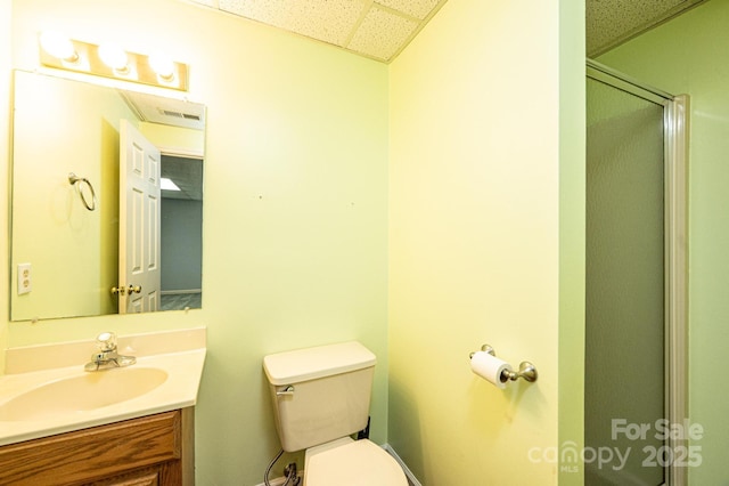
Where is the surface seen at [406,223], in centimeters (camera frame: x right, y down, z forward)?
(23, -11, 155)

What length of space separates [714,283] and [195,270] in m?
2.35

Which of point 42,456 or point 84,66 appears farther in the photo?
point 84,66

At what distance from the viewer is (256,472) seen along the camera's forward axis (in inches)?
54.8

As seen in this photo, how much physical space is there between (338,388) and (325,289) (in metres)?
0.49

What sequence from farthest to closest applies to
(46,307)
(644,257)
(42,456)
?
1. (644,257)
2. (46,307)
3. (42,456)

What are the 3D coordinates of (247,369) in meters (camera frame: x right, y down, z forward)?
(-0.57, 0.62, 1.38)

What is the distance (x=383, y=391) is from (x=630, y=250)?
1.46m

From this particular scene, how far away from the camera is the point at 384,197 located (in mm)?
1688

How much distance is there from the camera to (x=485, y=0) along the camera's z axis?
1068 mm

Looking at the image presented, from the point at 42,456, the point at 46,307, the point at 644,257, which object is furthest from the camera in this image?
the point at 644,257

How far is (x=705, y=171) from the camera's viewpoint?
1.26 m

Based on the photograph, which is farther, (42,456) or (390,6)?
(390,6)

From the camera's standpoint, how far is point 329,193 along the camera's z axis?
5.06 feet

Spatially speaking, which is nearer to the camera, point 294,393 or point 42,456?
point 42,456

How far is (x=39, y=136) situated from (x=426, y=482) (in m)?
2.24

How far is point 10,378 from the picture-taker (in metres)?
1.03

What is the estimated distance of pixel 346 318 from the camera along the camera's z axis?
1581mm

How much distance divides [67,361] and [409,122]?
1859 mm

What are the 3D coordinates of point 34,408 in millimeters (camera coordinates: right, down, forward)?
(-1121, 564, 952)

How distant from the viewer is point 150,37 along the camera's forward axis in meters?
1.23

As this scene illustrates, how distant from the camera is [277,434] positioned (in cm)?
143

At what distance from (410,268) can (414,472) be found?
107cm
